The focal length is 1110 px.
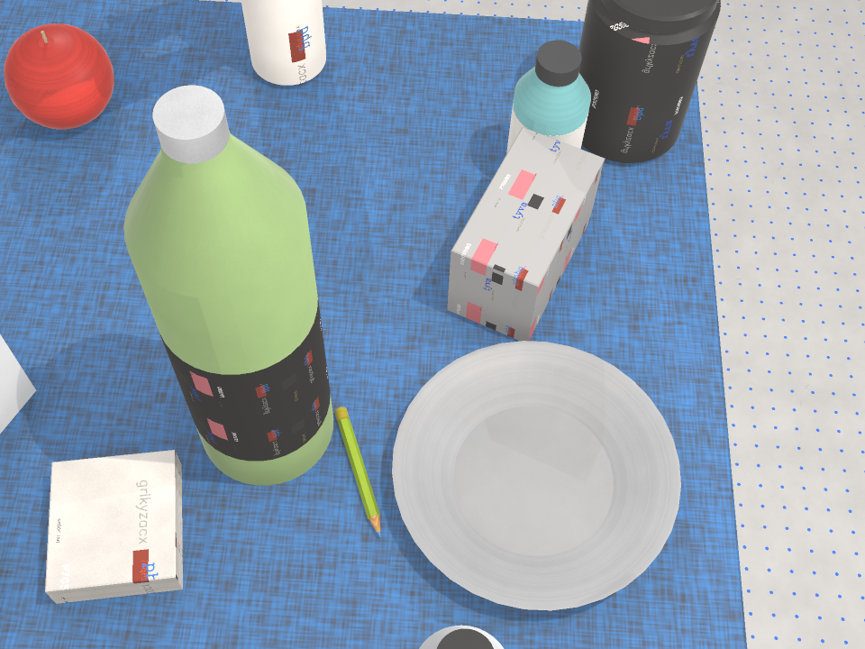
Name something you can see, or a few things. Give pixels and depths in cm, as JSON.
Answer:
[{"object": "plate", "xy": [536, 475], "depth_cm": 71.7}, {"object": "box", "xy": [114, 526], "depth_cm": 67.1}]

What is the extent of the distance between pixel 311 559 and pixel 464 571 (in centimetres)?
9.8

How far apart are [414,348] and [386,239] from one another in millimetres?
94

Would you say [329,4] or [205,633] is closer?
[205,633]

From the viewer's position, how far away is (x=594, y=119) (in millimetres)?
821

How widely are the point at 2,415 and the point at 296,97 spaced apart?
0.335m

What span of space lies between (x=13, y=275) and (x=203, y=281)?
0.342 m

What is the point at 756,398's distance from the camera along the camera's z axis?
1.587 m

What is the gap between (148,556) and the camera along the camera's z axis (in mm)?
662

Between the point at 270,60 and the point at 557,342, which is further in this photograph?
the point at 270,60

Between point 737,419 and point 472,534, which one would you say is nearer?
point 472,534

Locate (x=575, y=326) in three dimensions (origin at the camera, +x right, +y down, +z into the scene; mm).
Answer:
(101, 2, 779)

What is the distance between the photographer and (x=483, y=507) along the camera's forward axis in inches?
27.79

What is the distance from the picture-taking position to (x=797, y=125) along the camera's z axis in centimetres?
184.5

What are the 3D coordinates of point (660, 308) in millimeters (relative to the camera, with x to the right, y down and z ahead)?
(162, -11, 788)

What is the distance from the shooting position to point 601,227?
82.2 centimetres

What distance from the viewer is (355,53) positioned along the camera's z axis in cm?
90.4

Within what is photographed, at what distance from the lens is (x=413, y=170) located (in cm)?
84.5
